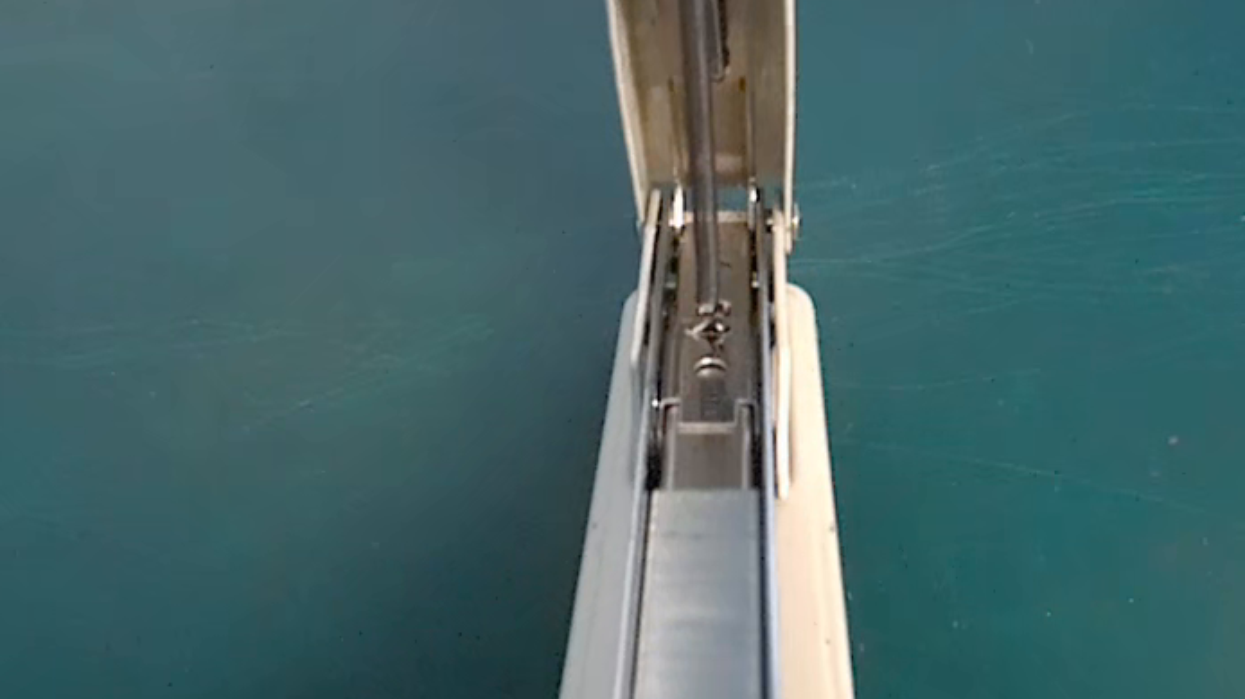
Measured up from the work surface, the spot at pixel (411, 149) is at 0.0 cm.
